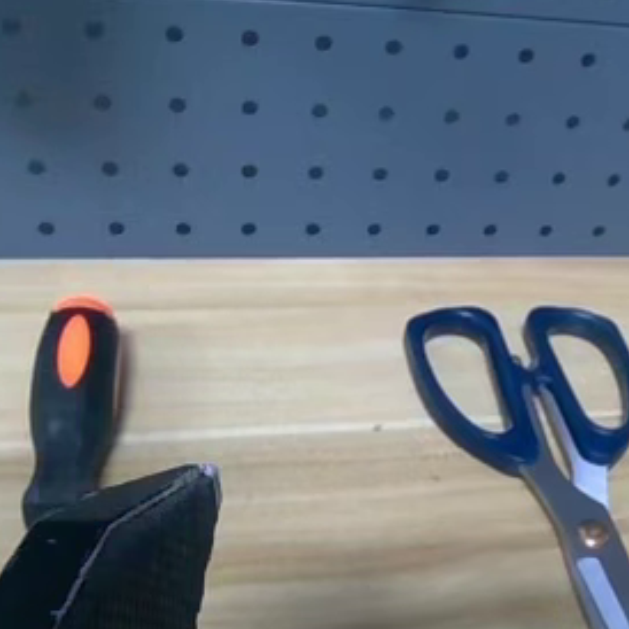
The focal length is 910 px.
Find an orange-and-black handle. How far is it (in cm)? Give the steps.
Position in the image: (79, 359)
Opposite edges: (31, 409), (116, 414)
Size in the image = √((116 - 31)² + (414 - 409)²) = 85 px
Physical size ≈ 2.3 cm
Depth = focal length · physical size / size in the image = 910 · 2.3 / 85 = 24.6 cm
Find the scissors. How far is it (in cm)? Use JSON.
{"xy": [517, 451], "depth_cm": 28.7}
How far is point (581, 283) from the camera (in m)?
0.379
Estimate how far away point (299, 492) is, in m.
0.272
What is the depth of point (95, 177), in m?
0.321
